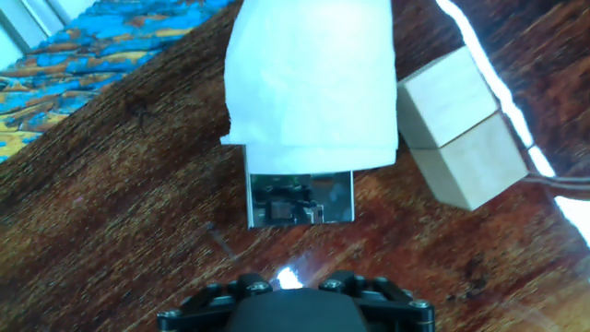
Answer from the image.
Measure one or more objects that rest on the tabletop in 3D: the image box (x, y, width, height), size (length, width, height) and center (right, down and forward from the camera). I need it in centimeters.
1. wooden block: [410, 114, 118, 96], [6.6, 5.9, 6.1], [15.1, -0.4, 37.5] cm

